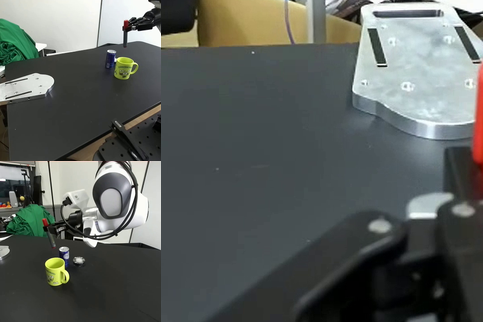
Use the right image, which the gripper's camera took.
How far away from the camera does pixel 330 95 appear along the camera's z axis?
65.1 cm

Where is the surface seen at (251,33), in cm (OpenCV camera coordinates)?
(-18.7, -34.3, 158.5)

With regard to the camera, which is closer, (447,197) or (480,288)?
(480,288)

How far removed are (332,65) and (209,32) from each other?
1094 mm

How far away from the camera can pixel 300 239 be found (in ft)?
1.607

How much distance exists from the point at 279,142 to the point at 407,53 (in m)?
0.202

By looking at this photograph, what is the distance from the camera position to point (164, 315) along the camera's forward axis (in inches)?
17.37

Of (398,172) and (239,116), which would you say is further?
(239,116)

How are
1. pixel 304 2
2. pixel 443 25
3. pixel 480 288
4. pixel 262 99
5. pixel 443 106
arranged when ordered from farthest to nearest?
pixel 304 2
pixel 443 25
pixel 262 99
pixel 443 106
pixel 480 288

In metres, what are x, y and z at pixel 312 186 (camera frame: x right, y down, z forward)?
(-0.008, 0.023, 0.540)

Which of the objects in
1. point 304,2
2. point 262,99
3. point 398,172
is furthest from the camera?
point 304,2

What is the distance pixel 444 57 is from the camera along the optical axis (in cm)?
67.2

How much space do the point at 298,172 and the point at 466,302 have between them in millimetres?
468

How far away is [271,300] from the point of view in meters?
0.101

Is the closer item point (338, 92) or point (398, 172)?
point (398, 172)

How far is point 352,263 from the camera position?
10.9 centimetres

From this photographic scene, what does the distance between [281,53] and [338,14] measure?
27.35 inches

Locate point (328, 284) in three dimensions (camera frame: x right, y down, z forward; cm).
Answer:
(0.2, 2.1, 10.4)

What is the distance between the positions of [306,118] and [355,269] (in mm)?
516

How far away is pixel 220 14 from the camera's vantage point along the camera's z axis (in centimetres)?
164.1

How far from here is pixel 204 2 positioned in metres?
1.662

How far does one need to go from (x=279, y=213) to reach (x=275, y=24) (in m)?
1.061

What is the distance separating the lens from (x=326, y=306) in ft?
0.332
